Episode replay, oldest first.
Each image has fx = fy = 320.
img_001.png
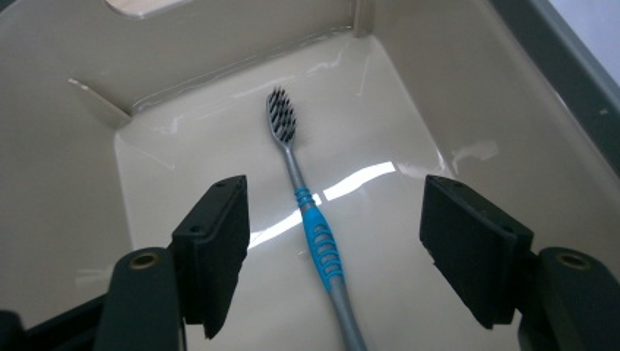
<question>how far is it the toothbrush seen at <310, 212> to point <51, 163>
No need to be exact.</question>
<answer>5 in</answer>
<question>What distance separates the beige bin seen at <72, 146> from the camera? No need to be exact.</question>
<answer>6 in</answer>
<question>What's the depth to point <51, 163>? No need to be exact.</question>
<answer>6 in</answer>
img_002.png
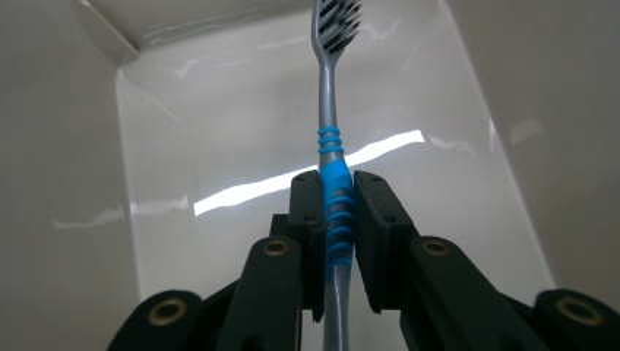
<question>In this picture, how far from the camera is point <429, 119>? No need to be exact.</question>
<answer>6 in</answer>
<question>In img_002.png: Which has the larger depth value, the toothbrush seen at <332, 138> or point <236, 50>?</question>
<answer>point <236, 50></answer>
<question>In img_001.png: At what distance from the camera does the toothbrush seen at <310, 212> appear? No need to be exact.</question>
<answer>6 in</answer>
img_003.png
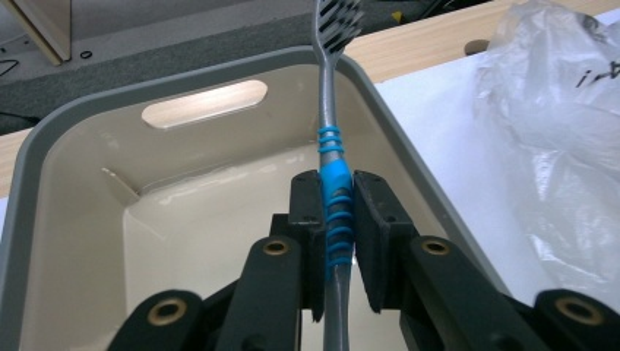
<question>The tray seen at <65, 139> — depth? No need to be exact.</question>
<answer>7 in</answer>
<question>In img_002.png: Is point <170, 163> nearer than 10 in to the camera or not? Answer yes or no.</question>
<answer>yes</answer>
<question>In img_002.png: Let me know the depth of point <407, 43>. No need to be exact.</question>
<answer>6 in</answer>
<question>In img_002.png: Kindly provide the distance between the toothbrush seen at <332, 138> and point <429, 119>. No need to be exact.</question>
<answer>3 in</answer>
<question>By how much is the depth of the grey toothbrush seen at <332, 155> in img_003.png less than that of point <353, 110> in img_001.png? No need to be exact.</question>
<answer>3 in</answer>
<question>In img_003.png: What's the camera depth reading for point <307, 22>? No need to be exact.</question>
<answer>61 in</answer>
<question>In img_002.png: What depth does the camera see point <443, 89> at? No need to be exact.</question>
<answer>6 in</answer>
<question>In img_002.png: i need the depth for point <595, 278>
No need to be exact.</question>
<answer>4 in</answer>
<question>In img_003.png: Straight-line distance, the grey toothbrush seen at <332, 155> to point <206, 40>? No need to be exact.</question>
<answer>62 in</answer>
